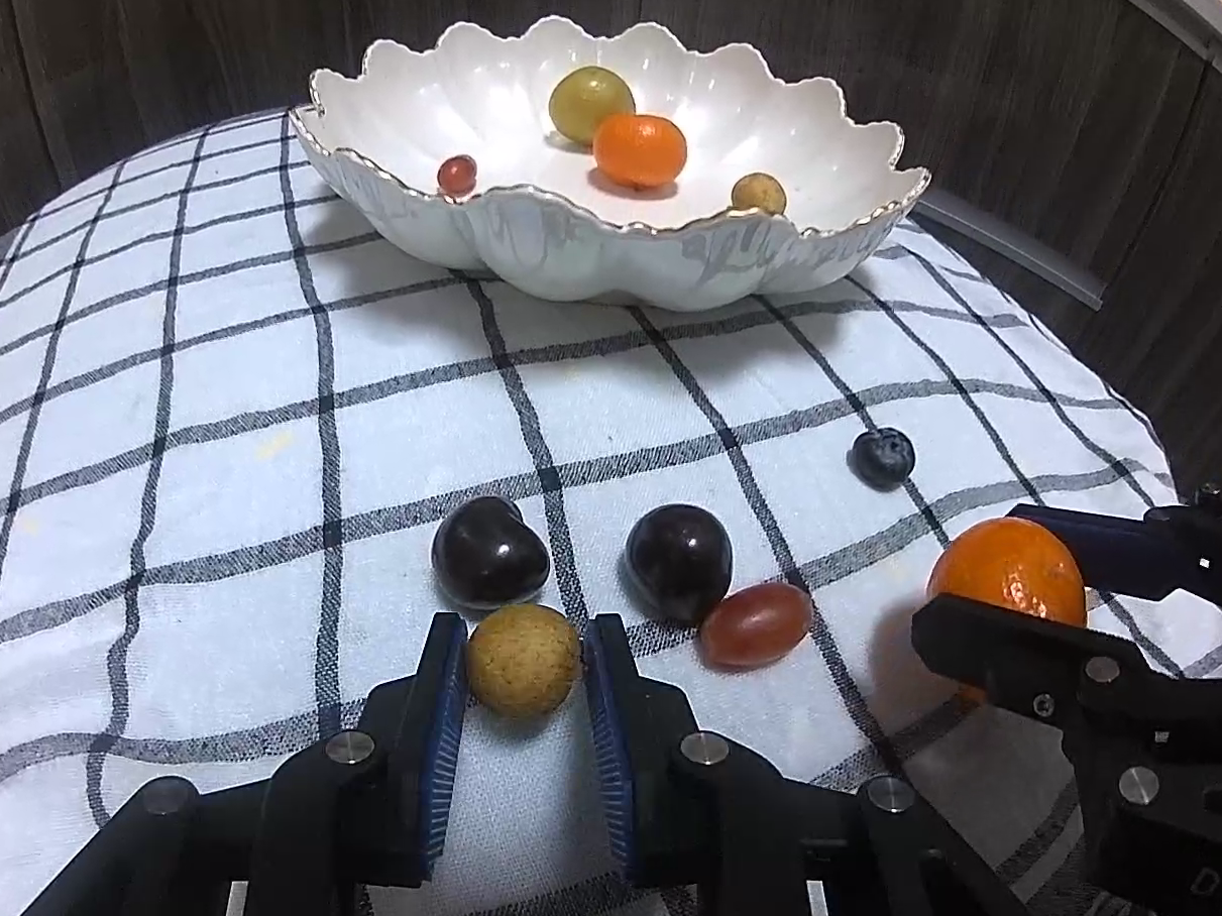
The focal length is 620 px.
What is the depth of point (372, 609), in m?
0.15
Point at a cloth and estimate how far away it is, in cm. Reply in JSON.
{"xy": [193, 428], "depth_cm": 18.6}
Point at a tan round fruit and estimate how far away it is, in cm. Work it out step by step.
Location: (524, 646)
Edge pixels: (522, 604), (522, 716)
Size in pixels = 716 - 604 = 112 px
Physical size ≈ 2.1 cm
Depth = focal length · physical size / size in pixels = 620 · 2.1 / 112 = 11.6 cm
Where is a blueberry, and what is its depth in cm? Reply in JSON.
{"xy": [883, 455], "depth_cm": 17.3}
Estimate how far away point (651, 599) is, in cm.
14.5
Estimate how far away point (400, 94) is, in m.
0.29
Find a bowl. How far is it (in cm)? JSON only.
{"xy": [546, 223], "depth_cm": 16.0}
